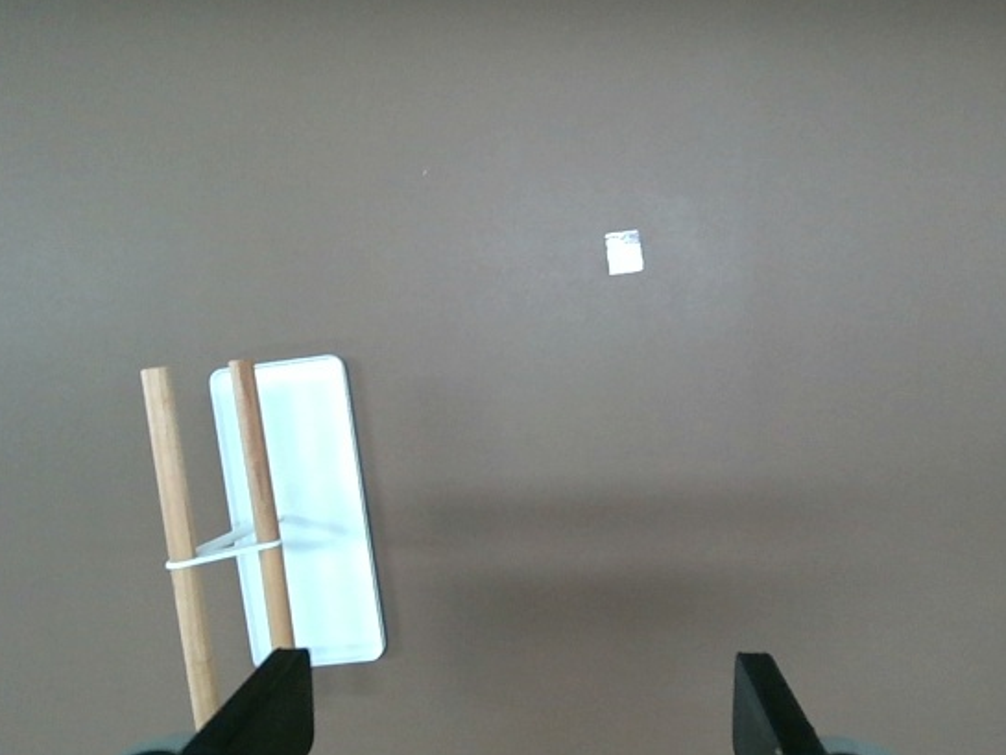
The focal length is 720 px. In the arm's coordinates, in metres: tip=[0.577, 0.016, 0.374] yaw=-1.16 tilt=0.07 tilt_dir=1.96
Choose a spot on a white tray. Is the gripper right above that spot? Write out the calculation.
White tray: at (312, 453)
Spot straight below the gripper: (592, 435)
Error right in the picture ≈ -0.213 m
Error up in the picture ≈ -0.011 m
Picture right, in the arm's axes = (cos(yaw), sin(yaw)) = (cos(-1.16), sin(-1.16)) = (0.399, -0.917)
Picture up, in the arm's axes = (-sin(yaw), cos(yaw)) = (0.917, 0.399)
Move = error right * picture right + error up * picture up = -0.213 * (0.399, -0.917) + (-0.011) * (0.917, 0.399) = (-0.095, 0.191) m
New position = tip + move = (0.577, 0.016) + (-0.095, 0.191) = (0.482, 0.207) m
Length of the move = sqrt((-0.095)^2 + 0.191^2) = 0.213 m
Lined up (within 0.02 m)? 0.213 >= 0.02, so no
